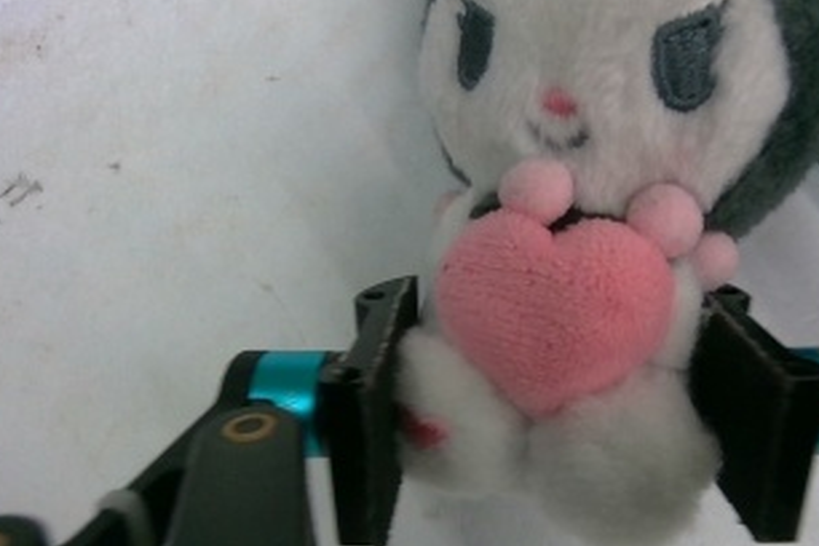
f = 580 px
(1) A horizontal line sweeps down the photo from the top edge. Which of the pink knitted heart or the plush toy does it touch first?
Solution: the plush toy
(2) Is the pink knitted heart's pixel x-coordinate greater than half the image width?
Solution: yes
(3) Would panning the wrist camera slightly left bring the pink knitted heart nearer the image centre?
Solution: no
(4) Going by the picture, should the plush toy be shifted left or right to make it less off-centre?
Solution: left
